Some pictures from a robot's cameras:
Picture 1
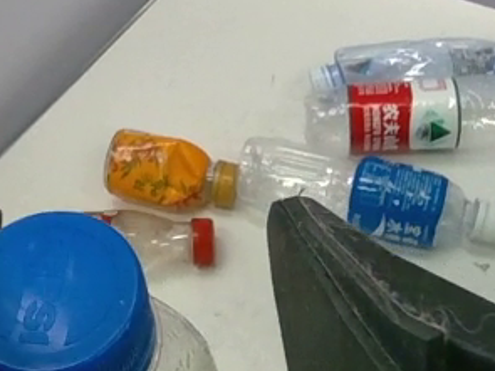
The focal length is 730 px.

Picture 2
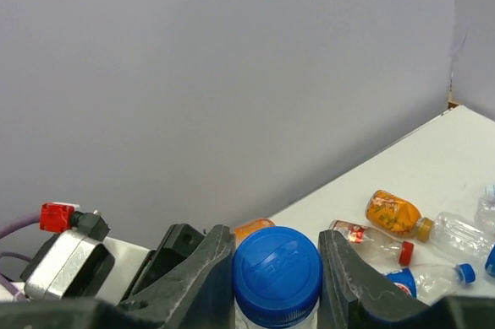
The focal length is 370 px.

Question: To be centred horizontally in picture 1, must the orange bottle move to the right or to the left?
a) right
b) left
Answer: a

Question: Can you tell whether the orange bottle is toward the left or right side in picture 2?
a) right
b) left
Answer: a

